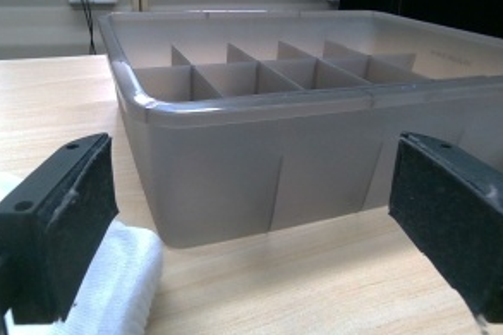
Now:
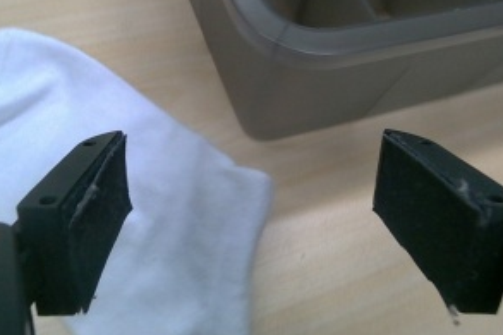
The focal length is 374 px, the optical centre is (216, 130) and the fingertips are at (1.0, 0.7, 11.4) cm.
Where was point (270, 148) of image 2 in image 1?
[187, 254]
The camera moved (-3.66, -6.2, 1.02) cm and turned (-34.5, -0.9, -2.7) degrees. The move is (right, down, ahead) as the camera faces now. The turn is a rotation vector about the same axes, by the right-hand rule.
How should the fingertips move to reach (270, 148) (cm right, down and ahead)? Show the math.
Match in image 1: (187, 254)
Lens distortion: small
Corrected for the turn = (187, 254) rotated by (34.5, 0.9, 2.7) degrees = (193, 20)
Disparity in y = 20 − 148 = -128 px
Pixels from centre = 20 − 130 = -110 px
Depth = (focal length × move down − pixels from centre × move ahead) / disparity = (374 × (-6.2) − (-110) × 1.02) / (-128) = (-2318.8 − (-112.2)) / (-128) = -2206.6 / (-128) = 17.2 cm
Right of the camera = (x − centre x) × depth / focal length = (270 − 216) × 17.2 / 374 = 2.5 cm
Down from the camera = (y − centre y) × depth / focal length = (148 − 130) × 17.2 / 374 = 0.8 cm
Offset = (right, down, depth) − fingertips = (2.5, 0.8, 17.2) − (1.0, 0.7, 11.4) = (1.5, 0.1, 5.8) cm
Is that point where the fingertips would close? no
